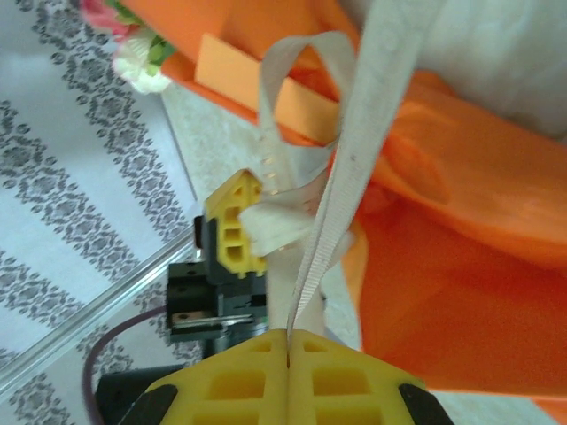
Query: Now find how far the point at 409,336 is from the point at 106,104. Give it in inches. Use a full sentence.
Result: The distance from the point at 106,104 to the point at 409,336 is 19.0 inches.
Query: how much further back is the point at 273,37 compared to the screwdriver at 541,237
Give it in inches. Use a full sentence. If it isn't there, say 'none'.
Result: none
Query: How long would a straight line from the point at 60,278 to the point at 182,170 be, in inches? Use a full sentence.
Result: The estimated distance from the point at 182,170 to the point at 60,278 is 11.5 inches.
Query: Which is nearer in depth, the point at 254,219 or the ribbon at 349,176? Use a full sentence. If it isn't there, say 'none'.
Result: Between the point at 254,219 and the ribbon at 349,176, the lens is nearest to the ribbon at 349,176.
